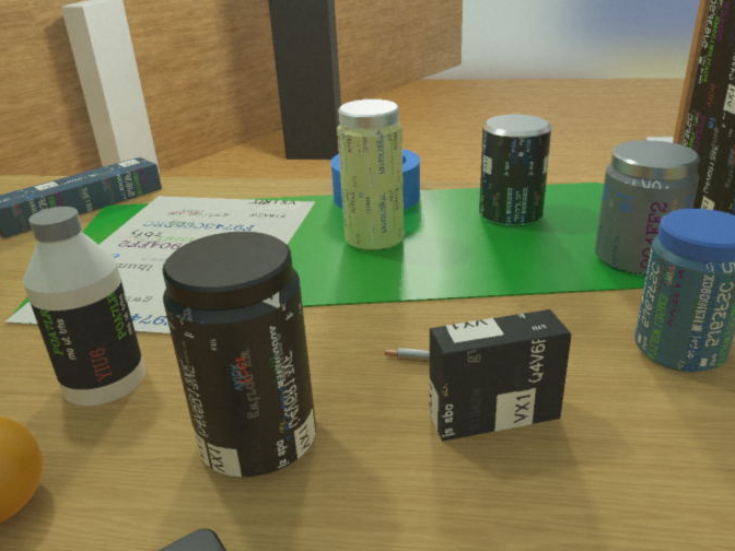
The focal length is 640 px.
Would you say pixel (611, 247) sits under 300 millimetres away from the camera? (Y/N)
N
Would you say pixel (491, 189) sits under 1500 millimetres away from the camera? (Y/N)
Y
Would you say the box at (72, 194) sits under 2000 millimetres away from the camera? (Y/N)
Y
Would you say the jar at (642, 199) sits under 1000 millimetres away from the camera? (Y/N)
Y
Would you say pixel (94, 308) sits under 800 millimetres away from the camera? (Y/N)
Y
Would you say pixel (333, 292) sits under 300 millimetres away from the camera? (Y/N)
N
I want to know how far pixel (323, 347) is from the camera.
I'd say 536 millimetres.
